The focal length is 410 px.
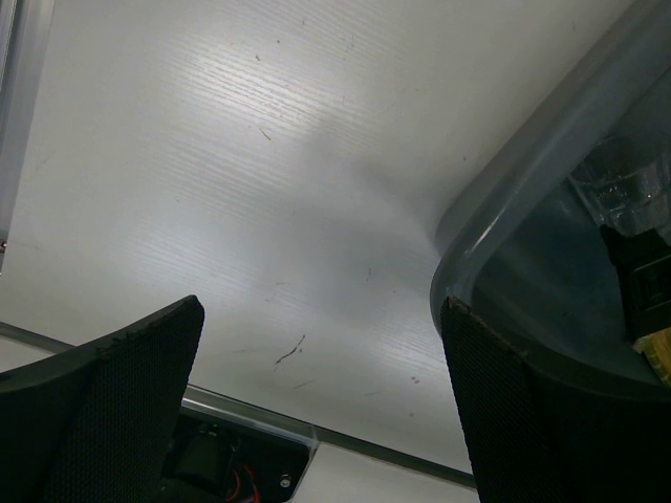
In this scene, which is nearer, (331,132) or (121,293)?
(331,132)

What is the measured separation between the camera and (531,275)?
0.372 metres

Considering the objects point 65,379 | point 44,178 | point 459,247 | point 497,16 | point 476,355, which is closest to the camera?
point 65,379

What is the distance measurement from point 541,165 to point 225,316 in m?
0.285

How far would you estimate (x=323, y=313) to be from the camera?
1.239 ft

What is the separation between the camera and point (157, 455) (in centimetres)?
11.1

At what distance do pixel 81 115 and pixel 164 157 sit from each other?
7.0cm

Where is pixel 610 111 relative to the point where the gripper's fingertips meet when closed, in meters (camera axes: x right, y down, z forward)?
(0.136, -0.085, 0.043)

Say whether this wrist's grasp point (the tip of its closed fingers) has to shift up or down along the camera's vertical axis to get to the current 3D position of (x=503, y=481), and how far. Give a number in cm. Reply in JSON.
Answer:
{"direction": "down", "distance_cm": 3.4}

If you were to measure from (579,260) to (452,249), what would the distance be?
22.4 cm

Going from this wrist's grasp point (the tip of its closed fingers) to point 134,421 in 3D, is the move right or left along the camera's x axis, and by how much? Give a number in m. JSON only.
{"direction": "left", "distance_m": 0.042}

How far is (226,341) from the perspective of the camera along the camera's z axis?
38.2 cm

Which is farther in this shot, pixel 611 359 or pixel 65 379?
pixel 611 359

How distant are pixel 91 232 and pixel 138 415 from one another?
0.995 ft

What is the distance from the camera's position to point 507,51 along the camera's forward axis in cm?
31.9

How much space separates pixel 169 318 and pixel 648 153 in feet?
1.301

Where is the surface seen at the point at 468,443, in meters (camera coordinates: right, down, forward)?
(0.038, 0.054, 0.116)

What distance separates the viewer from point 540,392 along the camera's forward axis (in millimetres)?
75

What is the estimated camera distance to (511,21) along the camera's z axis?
0.313 meters

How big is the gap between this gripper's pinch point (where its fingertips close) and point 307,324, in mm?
236

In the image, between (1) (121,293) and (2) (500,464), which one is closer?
(2) (500,464)

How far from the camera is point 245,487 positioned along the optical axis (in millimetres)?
422

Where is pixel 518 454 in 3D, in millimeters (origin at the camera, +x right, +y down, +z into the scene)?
(38, 41, 84)

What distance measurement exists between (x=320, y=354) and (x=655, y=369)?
1.031 feet

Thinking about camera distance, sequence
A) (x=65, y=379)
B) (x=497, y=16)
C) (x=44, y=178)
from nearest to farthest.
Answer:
(x=65, y=379) → (x=497, y=16) → (x=44, y=178)

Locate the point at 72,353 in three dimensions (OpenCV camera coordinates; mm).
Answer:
(-59, 22, 91)

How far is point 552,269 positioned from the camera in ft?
1.217
